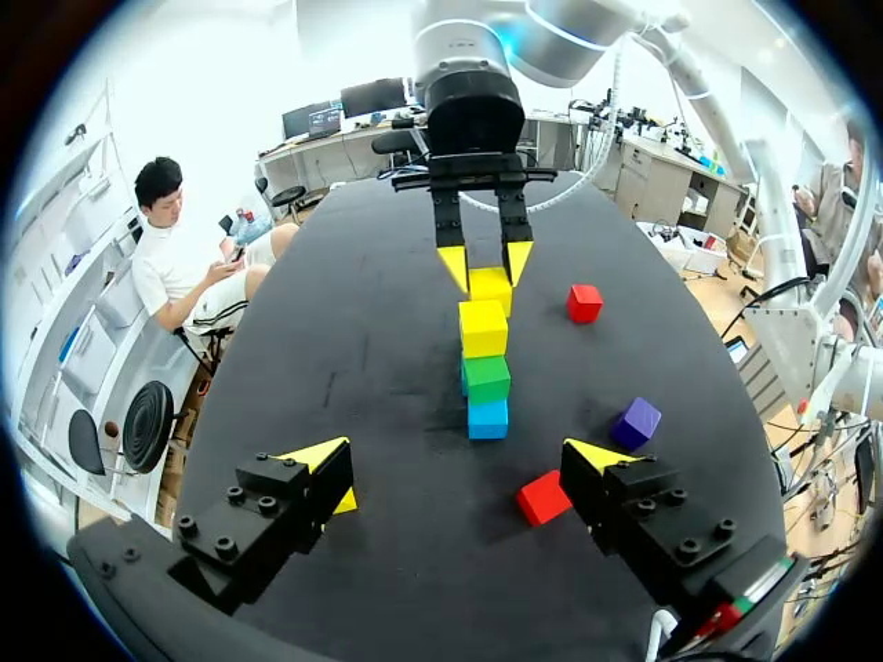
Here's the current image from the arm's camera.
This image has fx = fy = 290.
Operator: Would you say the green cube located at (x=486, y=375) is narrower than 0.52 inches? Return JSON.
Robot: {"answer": false}
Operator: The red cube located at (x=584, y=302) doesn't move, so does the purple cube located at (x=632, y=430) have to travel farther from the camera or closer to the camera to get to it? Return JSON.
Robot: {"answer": "farther"}
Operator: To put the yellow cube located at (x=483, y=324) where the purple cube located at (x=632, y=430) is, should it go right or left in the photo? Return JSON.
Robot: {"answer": "right"}
